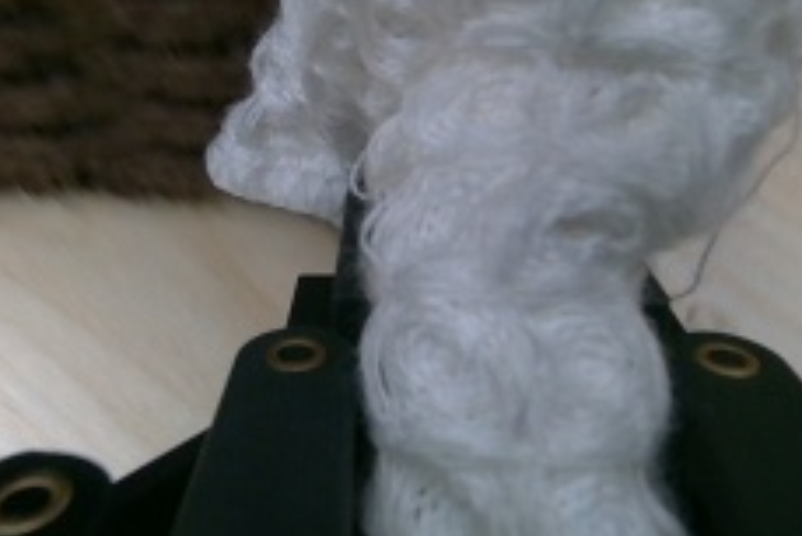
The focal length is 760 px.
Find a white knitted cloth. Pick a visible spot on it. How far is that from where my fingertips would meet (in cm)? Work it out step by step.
Where the fingertips would meet: pixel (451, 222), depth: about 11.2 cm
White knitted cloth: pixel (534, 50), depth: about 6.6 cm
Forward = object depth - fingertip depth = 6.6 - 11.2 = -4.6 cm
Right of the fingertips: about 0.4 cm
Down from the fingertips: about -1.8 cm
Total distance = sqrt(forward^2 + right^2 + down^2) = sqrt((-4.6)^2 + 0.4^2 + (-1.8)^2) = 5.0 cm
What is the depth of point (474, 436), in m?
0.063
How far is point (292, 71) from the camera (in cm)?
8.1
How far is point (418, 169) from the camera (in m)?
0.072
